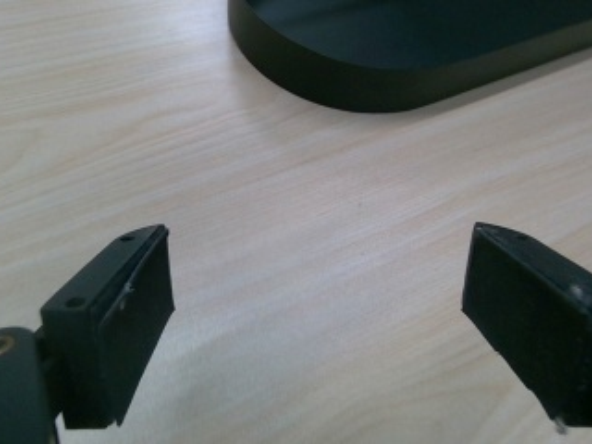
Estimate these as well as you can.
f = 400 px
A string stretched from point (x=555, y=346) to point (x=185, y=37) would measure 21.9 cm.
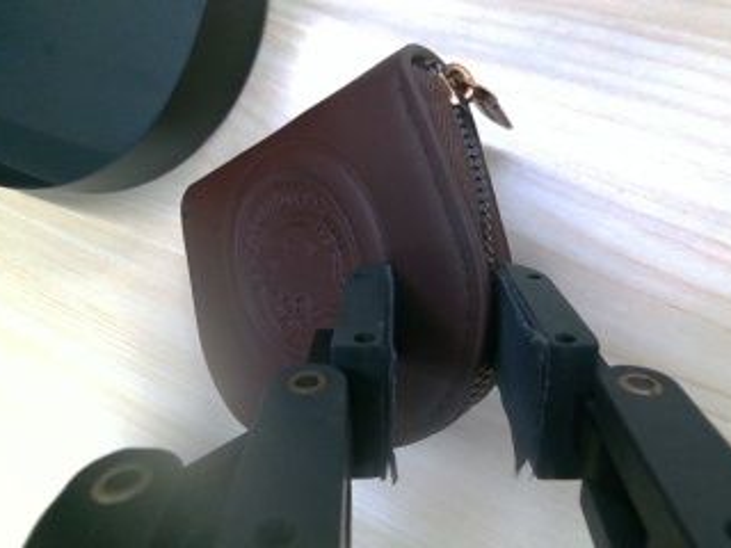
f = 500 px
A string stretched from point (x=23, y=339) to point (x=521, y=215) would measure 20.9 cm.
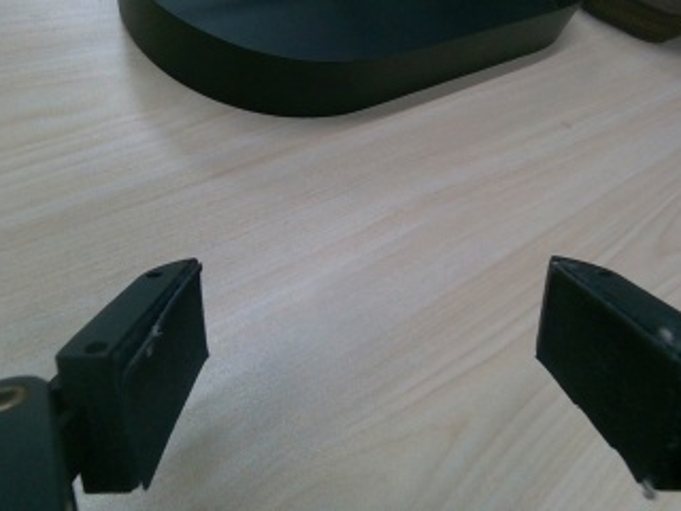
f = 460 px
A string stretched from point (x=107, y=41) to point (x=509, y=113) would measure 19.6 cm.
